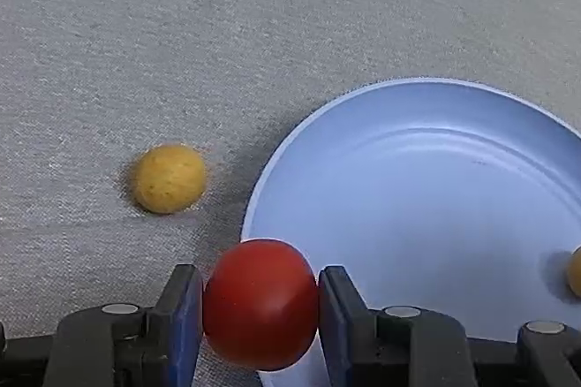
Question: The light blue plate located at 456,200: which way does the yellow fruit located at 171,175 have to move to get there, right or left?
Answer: right

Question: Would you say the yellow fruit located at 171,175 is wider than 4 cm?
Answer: no

